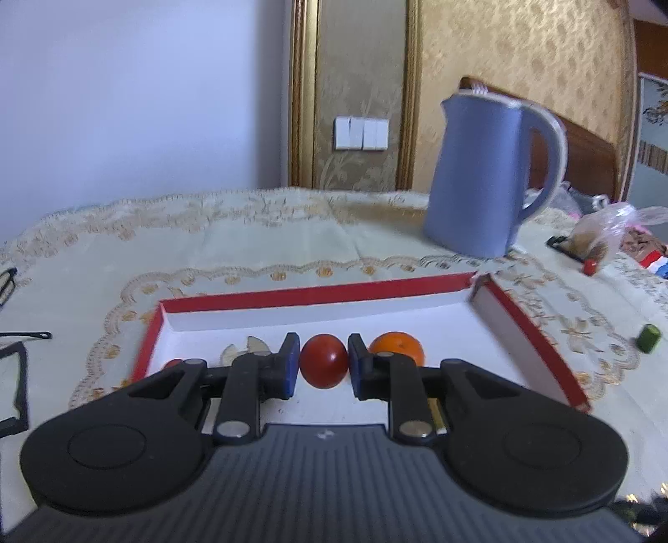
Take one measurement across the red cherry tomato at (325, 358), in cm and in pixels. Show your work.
Real size ≈ 2.4 cm
Opposite edges: (305, 379), (342, 343)
Apparent size = √((342 - 305)² + (379 - 343)²) = 52 px
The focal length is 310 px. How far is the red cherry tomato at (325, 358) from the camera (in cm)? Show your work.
Distance = focal length × real size / apparent size = 310 × 2.4 / 52 = 14.3 cm
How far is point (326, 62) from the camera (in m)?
0.723
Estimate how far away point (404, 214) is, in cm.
54.7
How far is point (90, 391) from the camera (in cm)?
18.3
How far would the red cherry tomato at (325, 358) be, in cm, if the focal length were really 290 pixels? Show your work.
Distance = focal length × real size / apparent size = 290 × 2.4 / 52 = 13.4 cm
